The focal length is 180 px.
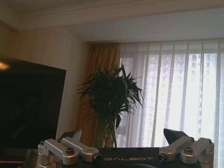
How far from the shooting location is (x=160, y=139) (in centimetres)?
234.0

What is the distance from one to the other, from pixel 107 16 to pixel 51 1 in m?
0.73

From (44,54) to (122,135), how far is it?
155.2 centimetres

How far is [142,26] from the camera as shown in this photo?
210.7 cm

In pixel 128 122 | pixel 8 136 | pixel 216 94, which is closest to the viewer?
pixel 8 136

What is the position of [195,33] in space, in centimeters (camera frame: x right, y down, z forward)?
(103.1, -61.9, 219.1)

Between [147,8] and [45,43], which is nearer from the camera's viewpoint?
[147,8]

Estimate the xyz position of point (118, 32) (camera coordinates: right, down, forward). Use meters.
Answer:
(0.086, -0.678, 2.343)

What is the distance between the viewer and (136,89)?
6.647 ft

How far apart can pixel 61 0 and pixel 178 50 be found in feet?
5.52

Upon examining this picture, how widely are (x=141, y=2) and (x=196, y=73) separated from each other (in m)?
1.20

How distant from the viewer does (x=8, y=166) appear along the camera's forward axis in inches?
62.94

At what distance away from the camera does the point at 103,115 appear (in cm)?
193.4

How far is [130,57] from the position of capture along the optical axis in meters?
2.83

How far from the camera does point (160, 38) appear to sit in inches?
95.16

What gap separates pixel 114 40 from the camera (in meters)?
2.66

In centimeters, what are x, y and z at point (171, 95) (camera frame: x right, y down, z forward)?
(81.5, 15.8, 242.4)

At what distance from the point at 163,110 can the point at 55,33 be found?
176.9 centimetres

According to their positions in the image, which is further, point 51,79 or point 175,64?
point 175,64

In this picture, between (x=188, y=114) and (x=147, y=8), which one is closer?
(x=147, y=8)

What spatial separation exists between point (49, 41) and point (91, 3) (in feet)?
2.39

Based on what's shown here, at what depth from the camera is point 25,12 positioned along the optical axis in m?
2.49

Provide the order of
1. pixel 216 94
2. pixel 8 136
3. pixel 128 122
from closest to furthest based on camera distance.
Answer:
pixel 8 136, pixel 216 94, pixel 128 122
